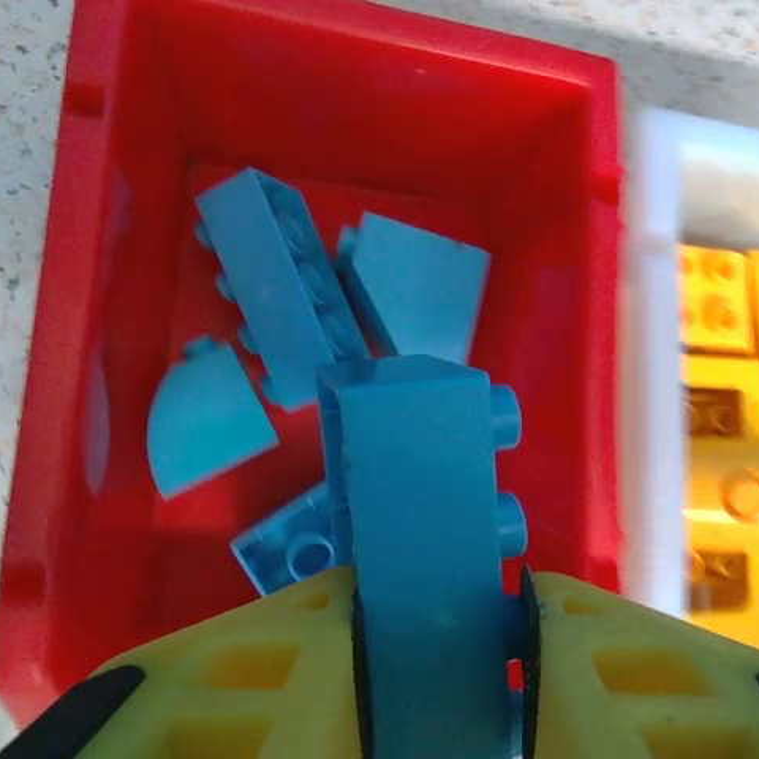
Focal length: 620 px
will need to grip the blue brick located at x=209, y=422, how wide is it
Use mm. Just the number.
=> 28
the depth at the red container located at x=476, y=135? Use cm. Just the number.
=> 17
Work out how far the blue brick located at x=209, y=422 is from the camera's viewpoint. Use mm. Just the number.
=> 157
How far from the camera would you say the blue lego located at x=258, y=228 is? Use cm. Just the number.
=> 16
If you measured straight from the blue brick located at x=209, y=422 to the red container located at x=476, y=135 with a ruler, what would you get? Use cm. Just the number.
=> 10
